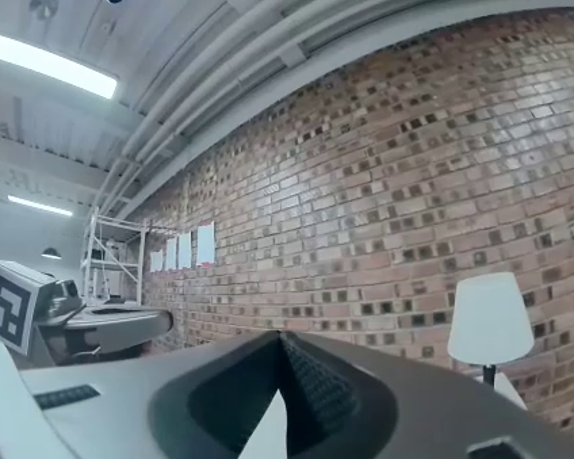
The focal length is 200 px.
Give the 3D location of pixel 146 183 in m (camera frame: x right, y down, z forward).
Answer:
(-1.977, -0.644, 2.492)

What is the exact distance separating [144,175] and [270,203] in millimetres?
2549

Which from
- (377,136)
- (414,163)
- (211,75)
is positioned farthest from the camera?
(211,75)

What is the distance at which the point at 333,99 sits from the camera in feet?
3.256

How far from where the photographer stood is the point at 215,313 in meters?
1.195

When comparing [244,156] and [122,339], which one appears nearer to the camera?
[122,339]

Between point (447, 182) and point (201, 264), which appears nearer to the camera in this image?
point (447, 182)

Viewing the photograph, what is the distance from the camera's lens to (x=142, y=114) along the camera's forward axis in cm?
175.6

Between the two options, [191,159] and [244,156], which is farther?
[191,159]

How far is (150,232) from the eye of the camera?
2.040 m

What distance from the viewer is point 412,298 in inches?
25.74

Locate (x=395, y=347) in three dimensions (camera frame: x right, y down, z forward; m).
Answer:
(0.401, 0.433, 0.645)

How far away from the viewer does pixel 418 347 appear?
0.601m

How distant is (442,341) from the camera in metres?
0.562

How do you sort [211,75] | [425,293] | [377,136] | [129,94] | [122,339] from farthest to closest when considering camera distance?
1. [129,94]
2. [211,75]
3. [377,136]
4. [425,293]
5. [122,339]

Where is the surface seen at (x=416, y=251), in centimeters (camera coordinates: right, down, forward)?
(47.2, 8.1, 67.7)

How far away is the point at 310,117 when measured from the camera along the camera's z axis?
3.474 feet

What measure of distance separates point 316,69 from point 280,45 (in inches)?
10.69

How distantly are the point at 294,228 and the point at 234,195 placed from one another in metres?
0.526

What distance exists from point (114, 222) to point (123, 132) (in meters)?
0.983

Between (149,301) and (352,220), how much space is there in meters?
2.097

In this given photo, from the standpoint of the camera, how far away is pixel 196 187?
160.0 cm

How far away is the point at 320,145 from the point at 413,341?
0.956 meters
